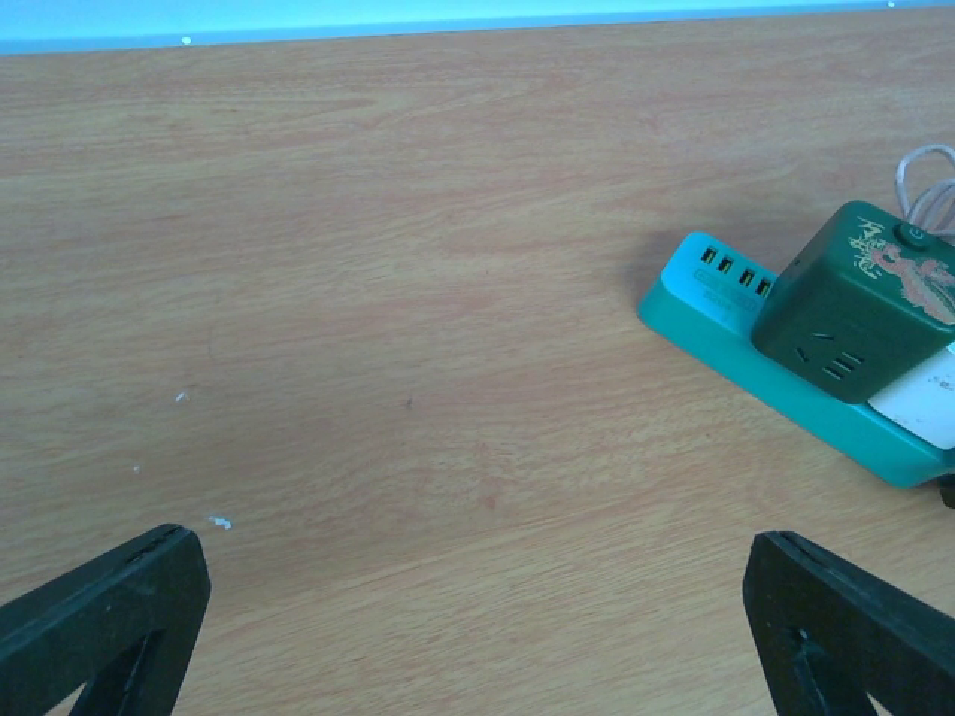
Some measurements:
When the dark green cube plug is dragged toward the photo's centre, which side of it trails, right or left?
Right.
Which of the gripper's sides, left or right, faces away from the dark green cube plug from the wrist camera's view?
Left.
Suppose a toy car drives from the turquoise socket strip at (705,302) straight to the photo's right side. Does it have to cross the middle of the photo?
No.
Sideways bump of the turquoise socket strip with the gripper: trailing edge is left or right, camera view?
Left.
